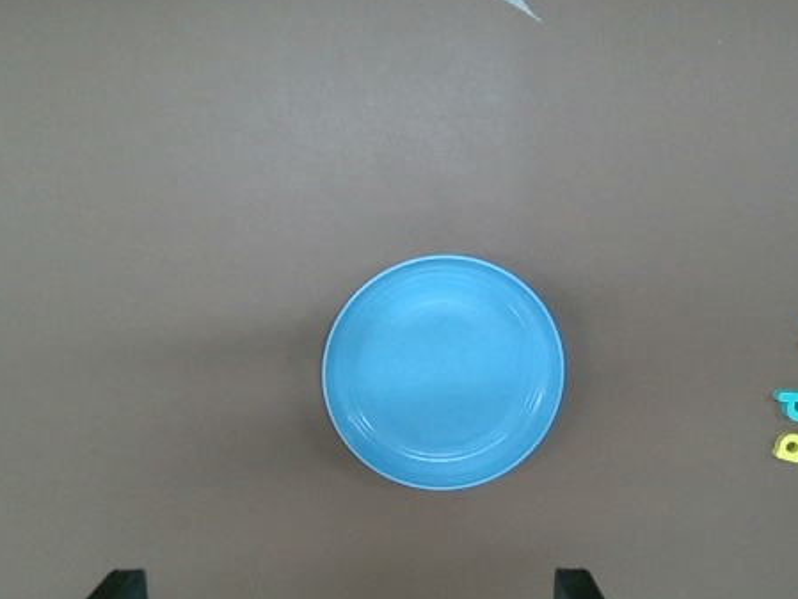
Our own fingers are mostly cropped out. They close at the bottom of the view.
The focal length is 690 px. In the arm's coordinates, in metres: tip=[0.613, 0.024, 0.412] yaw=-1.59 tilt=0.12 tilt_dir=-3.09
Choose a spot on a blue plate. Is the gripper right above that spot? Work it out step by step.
Blue plate: pixel (445, 359)
Where the gripper would land: (378, 300)
Gap right in the picture ≈ 0.053 m
Gap up in the picture ≈ -0.053 m
Picture right, in the arm's axes = (cos(yaw), sin(yaw)) = (cos(-1.59), sin(-1.59)) = (-0.019, -1.000)
Picture up, in the arm's axes = (-sin(yaw), cos(yaw)) = (1.000, -0.019)
Move = gap right · picture right + gap up · picture up = 0.053 · (-0.019, -1.000) + (-0.053) · (1.000, -0.019) = (-0.054, -0.052) m
New position = tip + move = (0.613, 0.024) + (-0.054, -0.052) = (0.559, -0.028) m
Distance to move = √((-0.054)² + (-0.052)²) = 0.075 m
Lined up (within 0.02 m)? 0.075 ≥ 0.02, so no
